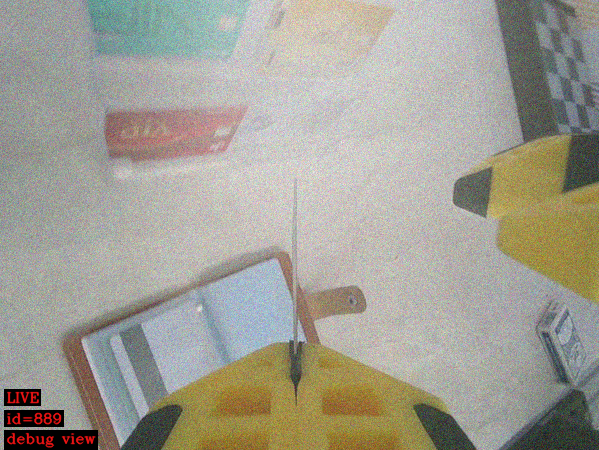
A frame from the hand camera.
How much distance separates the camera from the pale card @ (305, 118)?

29 cm

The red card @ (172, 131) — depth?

23 cm

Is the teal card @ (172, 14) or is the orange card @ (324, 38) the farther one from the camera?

the orange card

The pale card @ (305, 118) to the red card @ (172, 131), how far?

11 cm

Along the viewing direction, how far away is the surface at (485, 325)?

43 cm

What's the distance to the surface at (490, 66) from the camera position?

53 cm

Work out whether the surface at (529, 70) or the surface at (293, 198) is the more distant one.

the surface at (529, 70)

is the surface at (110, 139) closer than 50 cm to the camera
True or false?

true

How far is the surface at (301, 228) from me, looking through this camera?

31 cm

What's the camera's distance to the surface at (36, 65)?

22 cm

